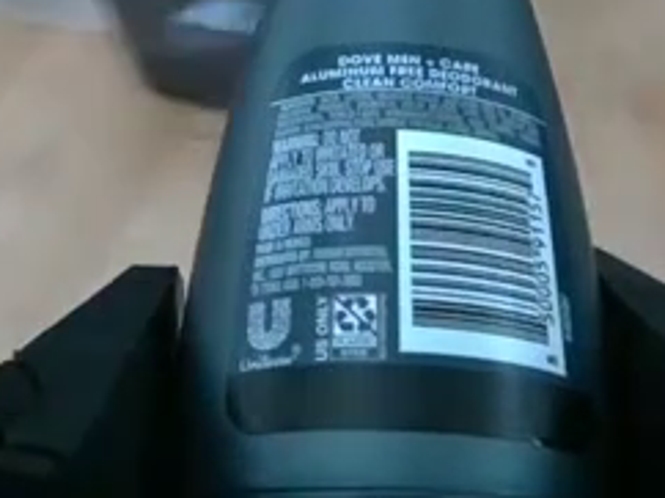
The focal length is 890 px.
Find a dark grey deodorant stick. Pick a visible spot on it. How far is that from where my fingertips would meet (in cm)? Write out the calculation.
Where the fingertips would meet: at (378, 285), depth ≈ 11.0 cm
Dark grey deodorant stick: at (402, 147), depth ≈ 9.1 cm
Forward = object depth − fingertip depth = 9.1 − 11.0 = -1.9 cm
Right of the fingertips ≈ 0.1 cm
Down from the fingertips ≈ -1.7 cm
Distance = √(forward² + right² + down²) = √((-1.9)² + 0.1² + (-1.7)²) = 2.6 cm
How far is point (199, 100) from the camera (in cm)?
38.6
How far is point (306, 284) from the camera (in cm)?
8.3
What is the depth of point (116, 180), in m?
0.374
